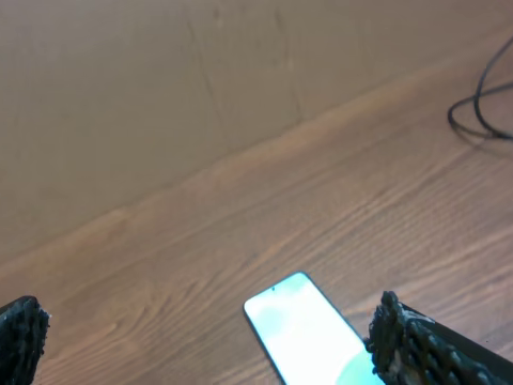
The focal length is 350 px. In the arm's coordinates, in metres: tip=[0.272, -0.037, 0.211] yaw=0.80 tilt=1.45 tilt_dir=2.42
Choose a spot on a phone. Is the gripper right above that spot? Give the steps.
Phone: pixel (313, 345)
Spot straight below the gripper: below the picture
Error right in the picture ~ 0.019 m
Error up in the picture ~ 0.114 m
Picture right, in the arm's axes = (cos(yaw), sin(yaw)) = (cos(0.80), sin(0.80)) = (0.697, 0.717)
Picture up, in the arm's axes = (-sin(yaw), cos(yaw)) = (-0.717, 0.697)
Move = error right * picture right + error up * picture up = 0.019 * (0.697, 0.717) + 0.114 * (-0.717, 0.697) = (-0.068, 0.093) m
New position = tip + move = (0.272, -0.037) + (-0.068, 0.093) = (0.204, 0.056) m
Length of the move = sqrt((-0.068)**2 + 0.093**2) = 0.115 m
Lined up (within 0.02 m)? 0.115 >= 0.02, so no
